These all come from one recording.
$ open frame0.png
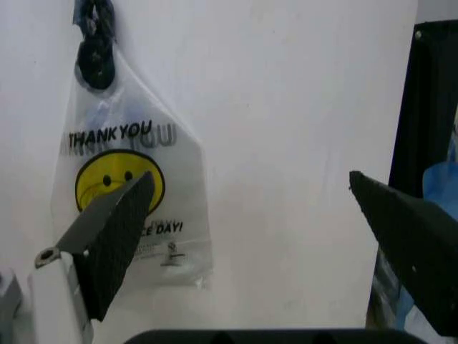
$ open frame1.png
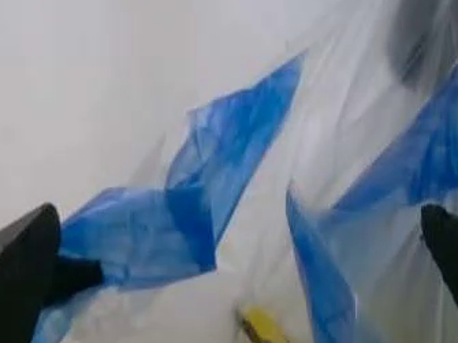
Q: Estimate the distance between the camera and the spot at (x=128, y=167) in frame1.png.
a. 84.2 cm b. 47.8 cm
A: b.
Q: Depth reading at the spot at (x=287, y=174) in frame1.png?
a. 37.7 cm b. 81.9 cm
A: a.
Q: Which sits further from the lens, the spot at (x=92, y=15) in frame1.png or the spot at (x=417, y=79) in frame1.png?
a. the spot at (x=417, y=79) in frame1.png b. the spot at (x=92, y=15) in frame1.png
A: b.
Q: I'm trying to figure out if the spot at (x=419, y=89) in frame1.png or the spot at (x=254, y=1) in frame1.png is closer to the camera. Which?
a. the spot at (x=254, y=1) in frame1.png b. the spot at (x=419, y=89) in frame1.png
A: b.
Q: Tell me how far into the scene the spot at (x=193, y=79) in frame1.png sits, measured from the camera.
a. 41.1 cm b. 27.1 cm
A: a.
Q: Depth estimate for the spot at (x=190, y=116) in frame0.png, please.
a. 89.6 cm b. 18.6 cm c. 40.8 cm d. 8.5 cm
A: c.
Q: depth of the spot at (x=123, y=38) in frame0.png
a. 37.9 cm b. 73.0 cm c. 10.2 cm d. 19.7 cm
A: a.
